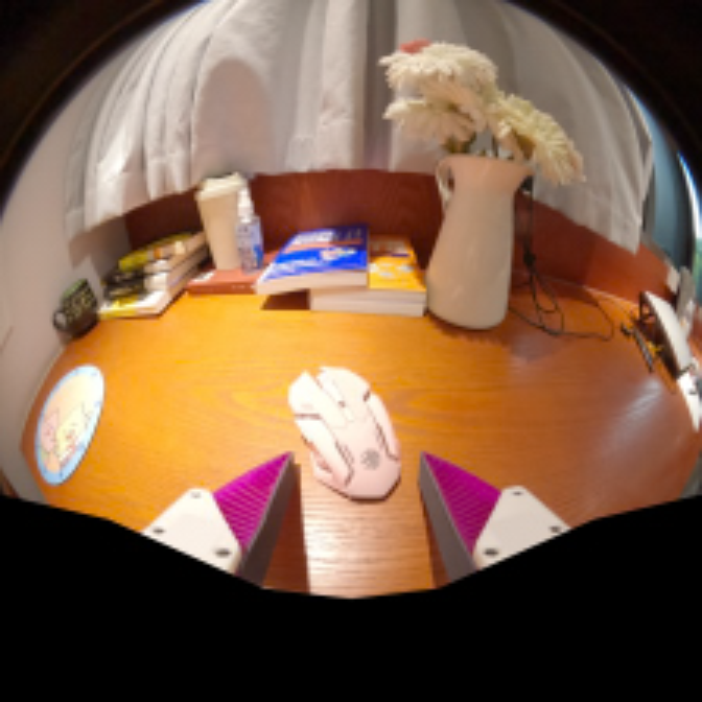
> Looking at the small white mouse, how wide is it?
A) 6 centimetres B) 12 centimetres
A
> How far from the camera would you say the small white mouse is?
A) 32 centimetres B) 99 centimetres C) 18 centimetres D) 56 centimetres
C
